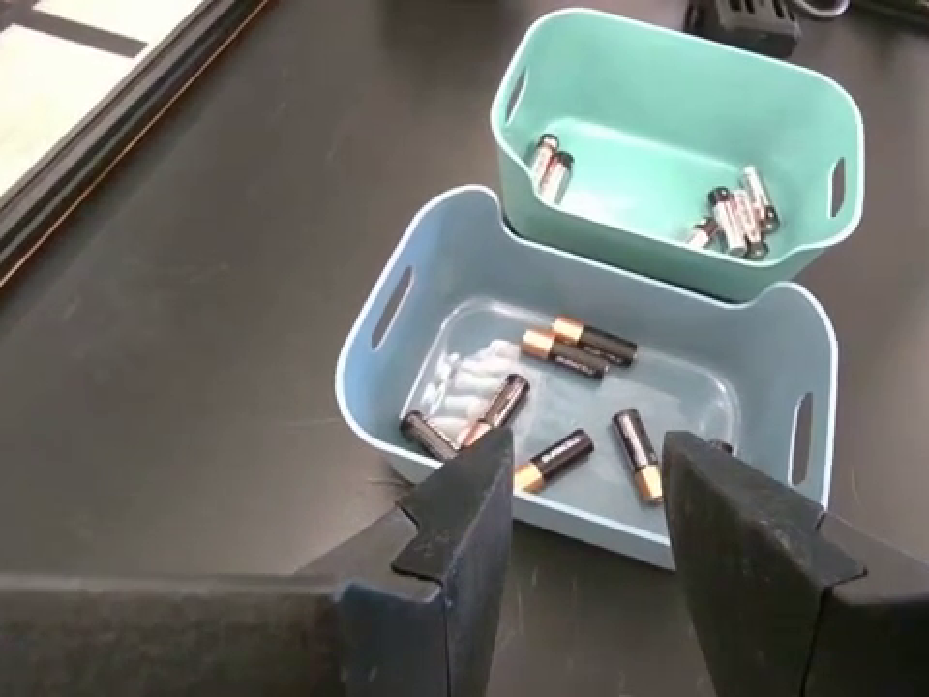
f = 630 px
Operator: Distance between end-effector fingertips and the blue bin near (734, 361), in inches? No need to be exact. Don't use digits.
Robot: ten inches
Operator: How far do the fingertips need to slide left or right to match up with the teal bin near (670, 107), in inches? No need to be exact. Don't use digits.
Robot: right by three inches
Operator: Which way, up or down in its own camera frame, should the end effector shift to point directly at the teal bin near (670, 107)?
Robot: up
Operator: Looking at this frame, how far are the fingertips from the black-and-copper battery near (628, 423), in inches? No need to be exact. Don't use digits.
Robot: eight inches
